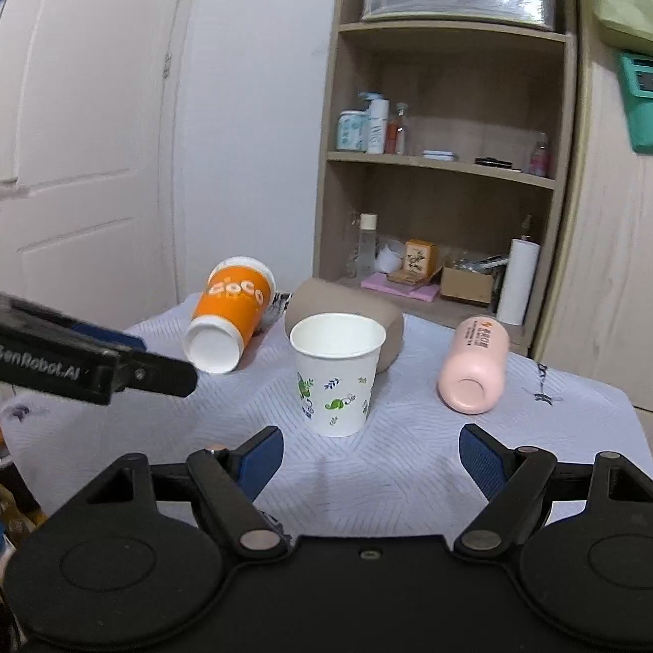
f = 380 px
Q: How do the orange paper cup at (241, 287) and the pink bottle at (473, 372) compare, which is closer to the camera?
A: The pink bottle.
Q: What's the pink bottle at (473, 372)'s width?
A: Around 5.4 centimetres across.
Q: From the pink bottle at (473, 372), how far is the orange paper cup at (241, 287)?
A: The distance is about 25.1 centimetres.
